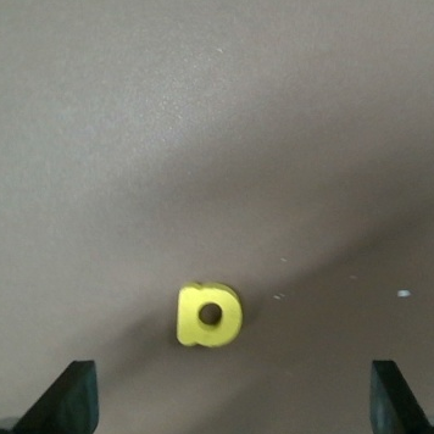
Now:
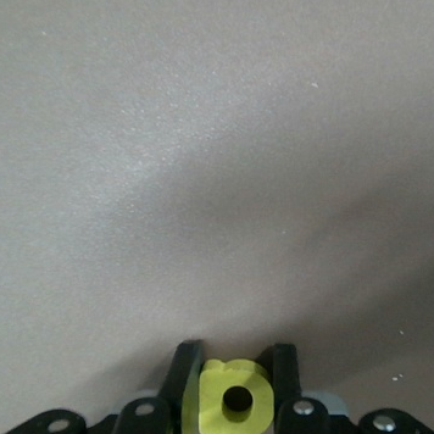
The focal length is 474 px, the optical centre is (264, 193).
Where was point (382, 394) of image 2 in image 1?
[266, 309]
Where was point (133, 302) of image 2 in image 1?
[60, 227]
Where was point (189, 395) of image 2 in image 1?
on the gripper
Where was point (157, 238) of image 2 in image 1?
[82, 173]
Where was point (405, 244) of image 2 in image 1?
[290, 187]
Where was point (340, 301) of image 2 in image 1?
[235, 232]
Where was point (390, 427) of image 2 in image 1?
on the gripper
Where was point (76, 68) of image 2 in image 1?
[14, 23]
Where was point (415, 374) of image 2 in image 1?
[294, 294]
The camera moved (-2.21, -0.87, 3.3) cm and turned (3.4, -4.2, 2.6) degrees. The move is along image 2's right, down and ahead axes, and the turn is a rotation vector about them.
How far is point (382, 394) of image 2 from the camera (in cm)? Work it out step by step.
In image 1: (266, 309)
Lens distortion: small
With the camera's turn undone = (266, 309) rotated by (-3.4, 4.2, -2.6) degrees = (307, 339)
Shift in x = 307 - 382 = -75 px
Pixels from centre = 307 - 264 = 43 px
Depth = (focal length * move right - pixels from centre * move ahead) / shift = (474 * (-2.21) - 43 * 3.3) / (-75) = (-1047.54 - 141.9) / (-75) = -1189.44 / (-75) = 15.9 cm
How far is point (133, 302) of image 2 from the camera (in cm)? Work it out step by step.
In image 1: (60, 227)
Lens distortion: small
With the camera's turn undone = (60, 227) rotated by (-3.4, 4.2, -2.6) degrees = (101, 262)
Shift in y = 262 - 302 = -40 px
Pixels from centre = 262 - 193 = 69 px
Depth = (focal length * move down - pixels from centre * move ahead) / shift = (474 * (-0.87) - 69 * 3.3) / (-40) = (-412.38 - 227.7) / (-40) = -640.08 / (-40) = 16.0 cm
